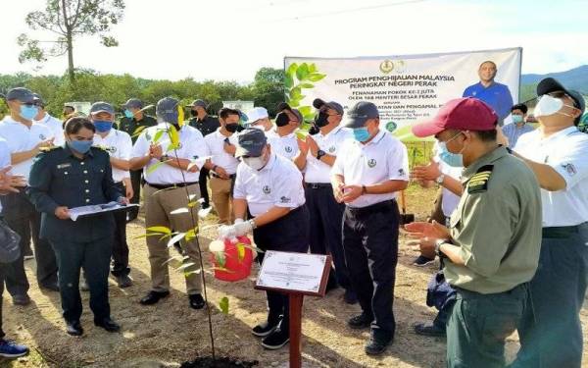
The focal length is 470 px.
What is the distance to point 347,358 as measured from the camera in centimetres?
366

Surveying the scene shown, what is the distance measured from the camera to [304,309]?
4598 millimetres

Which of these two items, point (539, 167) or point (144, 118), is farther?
point (144, 118)

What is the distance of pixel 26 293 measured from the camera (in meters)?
4.90

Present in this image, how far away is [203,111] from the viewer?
898 centimetres

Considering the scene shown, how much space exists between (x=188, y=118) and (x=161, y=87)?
42.7 metres

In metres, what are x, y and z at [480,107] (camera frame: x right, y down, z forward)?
(0.84, -0.34, 2.09)

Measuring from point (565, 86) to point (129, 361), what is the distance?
3685 millimetres

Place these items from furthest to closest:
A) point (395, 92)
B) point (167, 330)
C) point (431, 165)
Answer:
1. point (395, 92)
2. point (167, 330)
3. point (431, 165)

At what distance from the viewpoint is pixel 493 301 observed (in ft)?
6.96

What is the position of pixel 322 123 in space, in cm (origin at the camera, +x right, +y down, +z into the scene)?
(32, -67, 511)

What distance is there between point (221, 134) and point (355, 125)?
358 cm

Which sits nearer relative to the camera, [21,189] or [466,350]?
[466,350]

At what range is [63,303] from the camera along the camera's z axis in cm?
412

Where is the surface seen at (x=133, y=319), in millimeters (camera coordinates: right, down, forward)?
(-1542, 1302, 4477)

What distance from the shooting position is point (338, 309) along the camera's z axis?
4586 mm

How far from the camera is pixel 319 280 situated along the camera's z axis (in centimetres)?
287

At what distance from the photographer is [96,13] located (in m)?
20.6

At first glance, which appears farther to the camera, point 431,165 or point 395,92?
point 395,92

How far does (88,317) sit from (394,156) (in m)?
3.28

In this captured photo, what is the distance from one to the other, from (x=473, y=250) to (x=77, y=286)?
3.46 m

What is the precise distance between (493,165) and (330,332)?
8.42ft

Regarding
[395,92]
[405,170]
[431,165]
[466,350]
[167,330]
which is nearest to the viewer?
[466,350]
